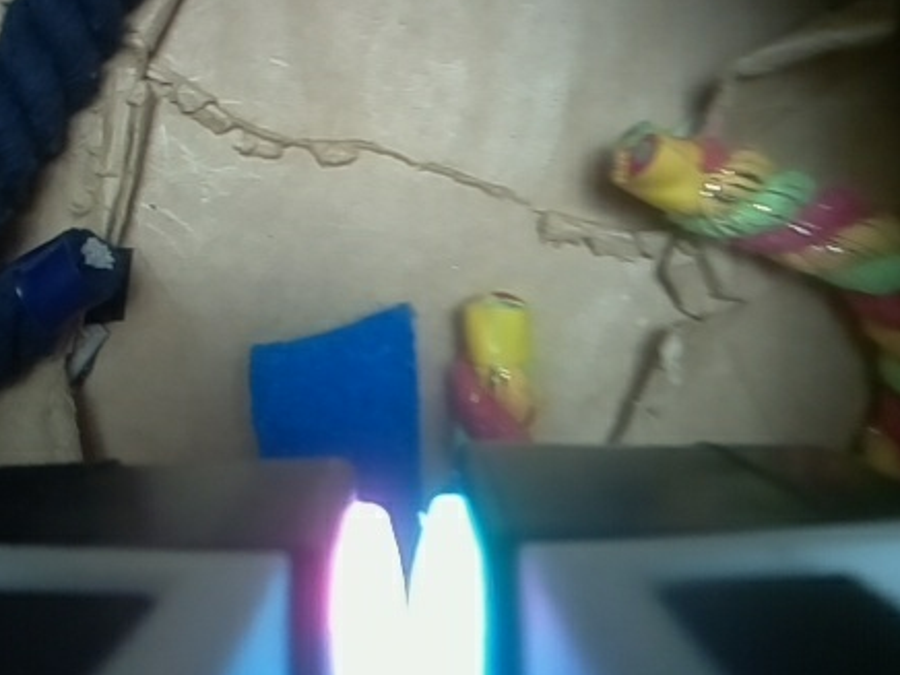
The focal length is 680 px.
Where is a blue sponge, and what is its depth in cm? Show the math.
Position in the image: (333, 393)
Endpoints: (252, 418), (417, 408)
Apparent span = √((417 − 252)² + (418 − 408)²) = 165 px
Physical span ≈ 2.9 cm
Depth = focal length × physical span ÷ apparent span = 680 × 2.9 ÷ 165 = 12.0 cm
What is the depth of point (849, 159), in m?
0.133
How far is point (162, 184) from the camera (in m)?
0.124
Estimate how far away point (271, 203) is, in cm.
12.7
